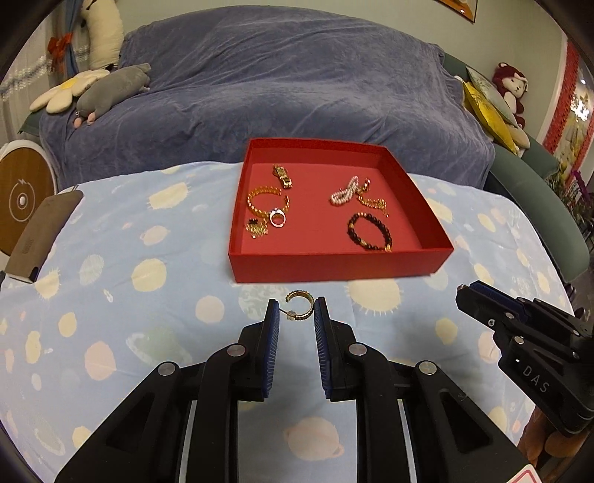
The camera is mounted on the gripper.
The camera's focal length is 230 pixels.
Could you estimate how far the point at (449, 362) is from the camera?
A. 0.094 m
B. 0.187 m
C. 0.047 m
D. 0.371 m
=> B.
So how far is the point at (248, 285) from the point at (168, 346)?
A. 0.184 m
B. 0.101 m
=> B.
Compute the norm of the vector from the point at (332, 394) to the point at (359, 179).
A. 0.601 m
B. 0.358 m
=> B.
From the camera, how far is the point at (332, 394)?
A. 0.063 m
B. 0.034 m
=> A.
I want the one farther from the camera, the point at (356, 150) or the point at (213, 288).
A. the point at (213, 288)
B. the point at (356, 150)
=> B.
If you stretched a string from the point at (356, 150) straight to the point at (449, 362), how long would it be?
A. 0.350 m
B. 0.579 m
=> A.
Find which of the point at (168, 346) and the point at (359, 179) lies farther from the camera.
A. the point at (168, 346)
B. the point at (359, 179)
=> B.
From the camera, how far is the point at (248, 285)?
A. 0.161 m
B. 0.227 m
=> B.
